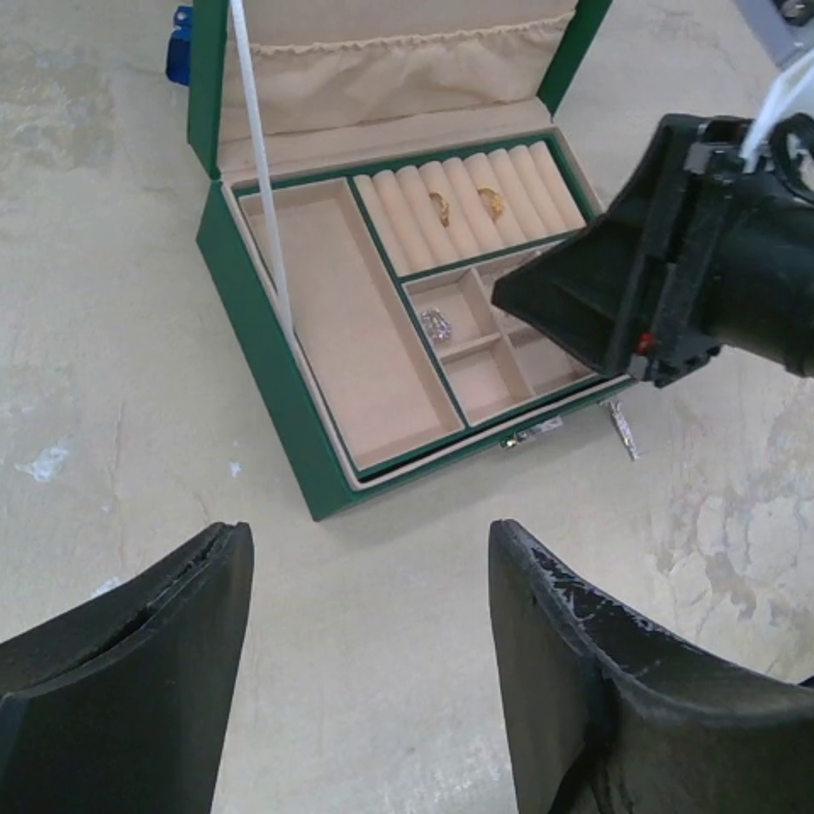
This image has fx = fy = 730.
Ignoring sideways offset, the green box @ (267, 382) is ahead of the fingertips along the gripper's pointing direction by 18 centimeters.
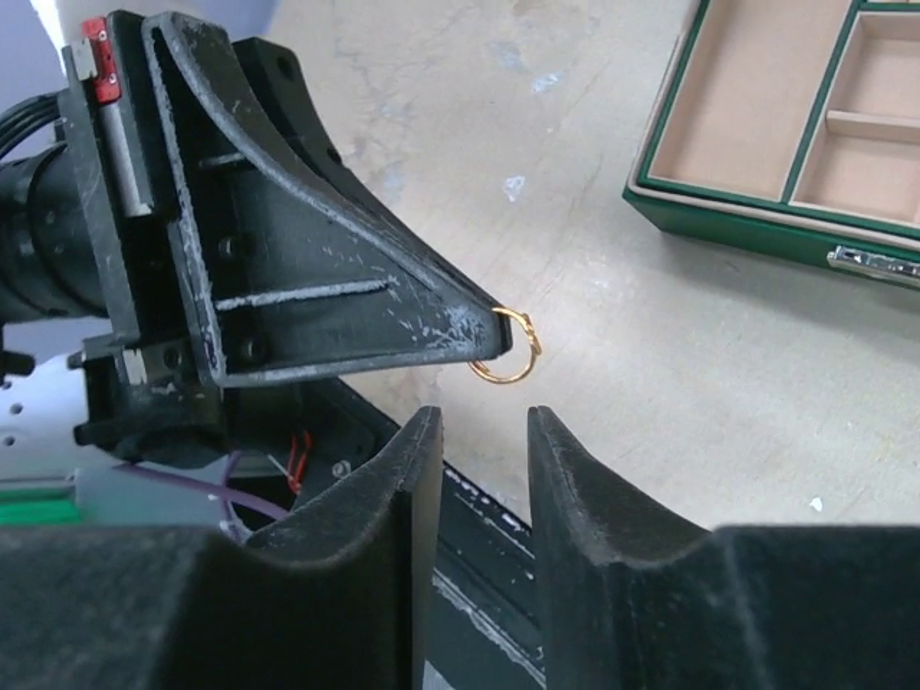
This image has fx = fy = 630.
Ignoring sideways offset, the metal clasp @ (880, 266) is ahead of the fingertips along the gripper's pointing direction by 9 centimeters.
